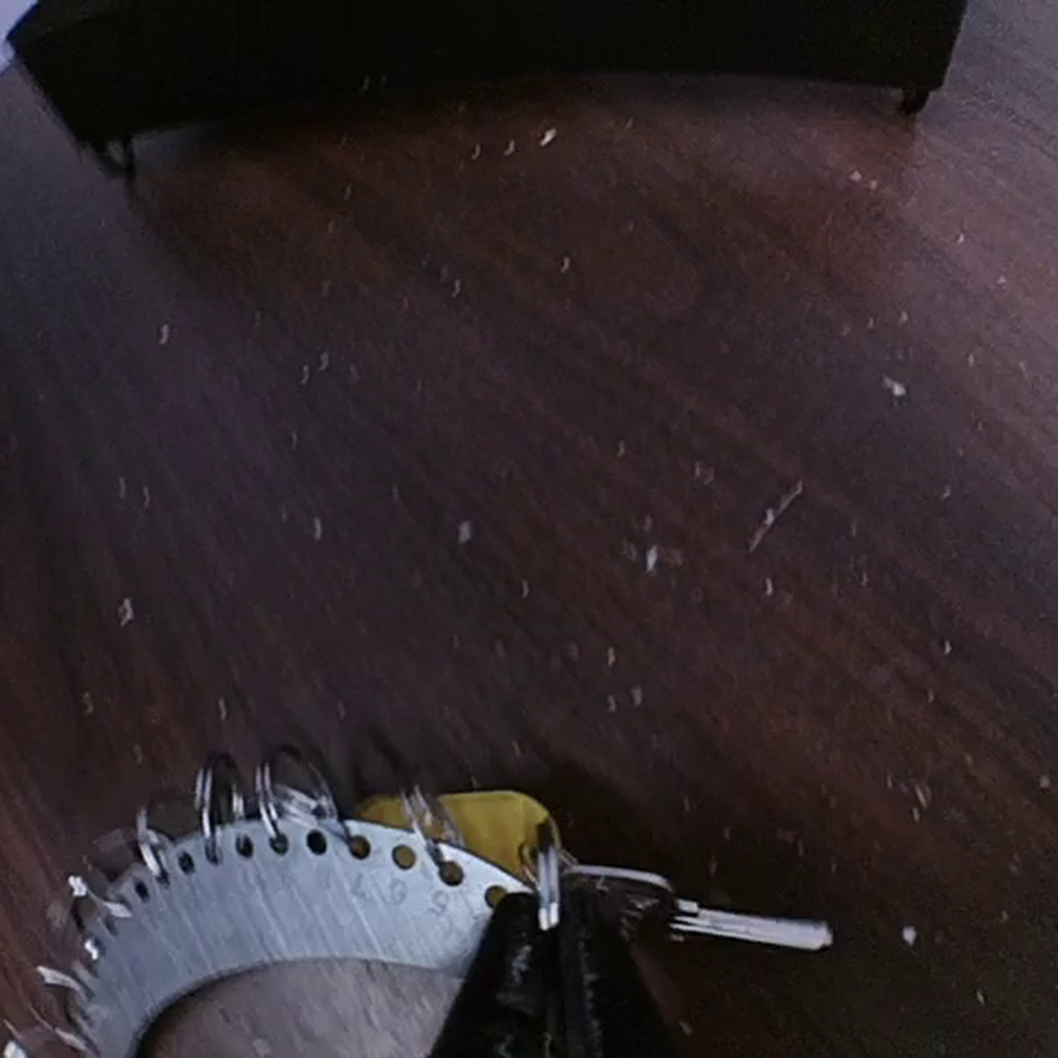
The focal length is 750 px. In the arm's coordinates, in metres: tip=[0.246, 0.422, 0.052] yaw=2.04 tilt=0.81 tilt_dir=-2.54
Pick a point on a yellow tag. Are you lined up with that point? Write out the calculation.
Yellow tag: pixel (497, 821)
Going straight down, the gripper lands at: (550, 924)
Error right in the picture ≈ -0.015 m
Error up in the picture ≈ 0.014 m
Picture right, in the arm's axes = (cos(yaw), sin(yaw)) = (cos(2.04), sin(2.04)) = (-0.452, 0.892)
Picture up, in the arm's axes = (-sin(yaw), cos(yaw)) = (-0.892, -0.452)
Move = error right × picture right + error up × picture up = -0.015 × (-0.452, 0.892) + 0.014 × (-0.892, -0.452) = (-0.006, -0.020) m
Target = tip + move = (0.246, 0.422) + (-0.006, -0.020) = (0.240, 0.402) m
Length of the move = √((-0.006)² + (-0.020)²) = 0.021 m
Lined up (within 0.02 m)? 0.021 ≥ 0.02, so no
